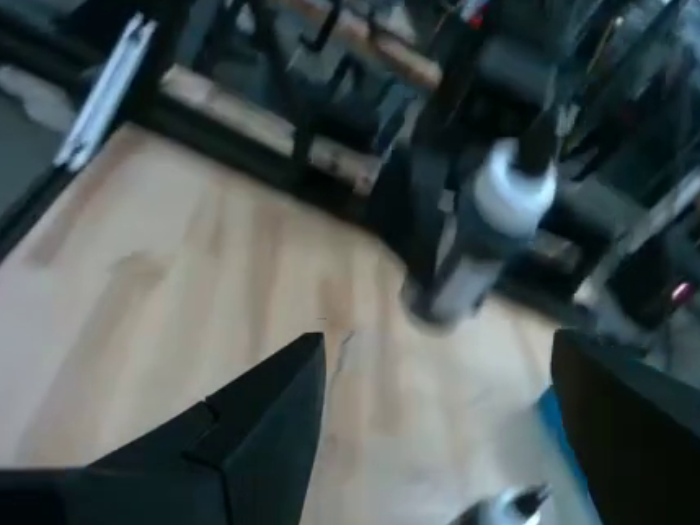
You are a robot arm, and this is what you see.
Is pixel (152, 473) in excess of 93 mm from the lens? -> no
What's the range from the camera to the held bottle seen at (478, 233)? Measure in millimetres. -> 196
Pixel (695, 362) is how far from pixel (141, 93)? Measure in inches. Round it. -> 147
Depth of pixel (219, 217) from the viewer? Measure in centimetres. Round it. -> 53
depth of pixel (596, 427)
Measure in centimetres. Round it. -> 8
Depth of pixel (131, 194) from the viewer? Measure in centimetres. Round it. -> 49
